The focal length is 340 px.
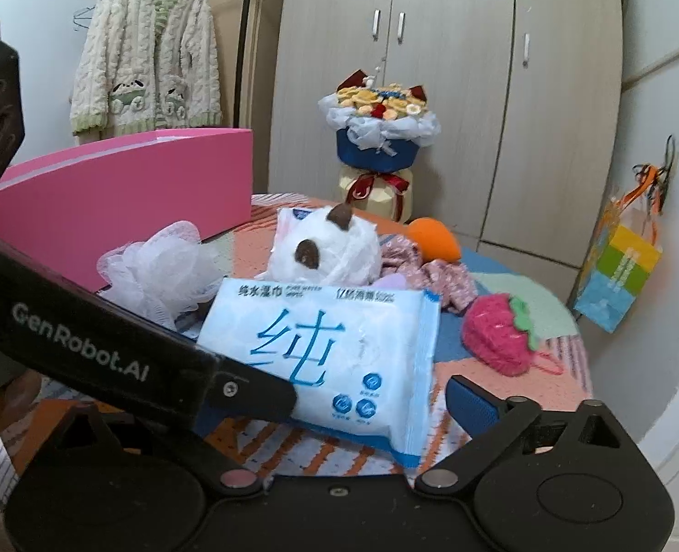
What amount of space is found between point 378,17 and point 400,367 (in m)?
1.031

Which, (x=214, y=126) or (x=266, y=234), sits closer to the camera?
(x=266, y=234)

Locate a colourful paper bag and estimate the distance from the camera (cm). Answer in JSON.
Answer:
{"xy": [617, 273], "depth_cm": 46.5}

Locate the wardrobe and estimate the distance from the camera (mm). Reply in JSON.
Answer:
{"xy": [448, 94], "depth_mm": 822}

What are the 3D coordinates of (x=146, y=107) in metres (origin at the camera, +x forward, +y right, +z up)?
(0.868, -0.610, 0.552)

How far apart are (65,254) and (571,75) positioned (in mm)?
1112

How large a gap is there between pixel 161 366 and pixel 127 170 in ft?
0.790

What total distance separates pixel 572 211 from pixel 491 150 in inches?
11.83

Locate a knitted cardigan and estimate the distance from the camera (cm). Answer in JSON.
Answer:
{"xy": [146, 57], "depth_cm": 79.6}

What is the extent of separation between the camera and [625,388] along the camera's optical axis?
0.445 metres

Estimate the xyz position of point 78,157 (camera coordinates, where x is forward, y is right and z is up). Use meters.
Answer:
(0.328, -0.335, 0.162)

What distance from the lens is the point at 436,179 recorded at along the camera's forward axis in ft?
3.065

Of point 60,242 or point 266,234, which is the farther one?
point 266,234

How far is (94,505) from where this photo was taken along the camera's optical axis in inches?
1.42

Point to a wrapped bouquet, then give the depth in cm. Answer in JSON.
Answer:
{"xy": [379, 130], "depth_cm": 67.4}

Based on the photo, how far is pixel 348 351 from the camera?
0.136 m

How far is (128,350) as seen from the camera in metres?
0.057

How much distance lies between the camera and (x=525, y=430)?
6.7 centimetres

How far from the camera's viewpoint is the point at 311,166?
104.2 centimetres

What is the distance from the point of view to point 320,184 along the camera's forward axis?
1057 millimetres

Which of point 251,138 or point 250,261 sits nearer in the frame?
point 250,261
